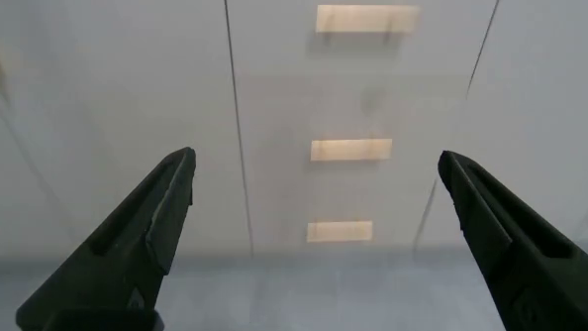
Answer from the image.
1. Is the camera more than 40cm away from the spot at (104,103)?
yes
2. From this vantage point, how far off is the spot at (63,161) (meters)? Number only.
0.606
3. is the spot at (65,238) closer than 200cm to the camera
yes
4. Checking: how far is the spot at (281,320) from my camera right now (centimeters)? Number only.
73.3
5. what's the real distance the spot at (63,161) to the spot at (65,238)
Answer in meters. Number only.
0.230
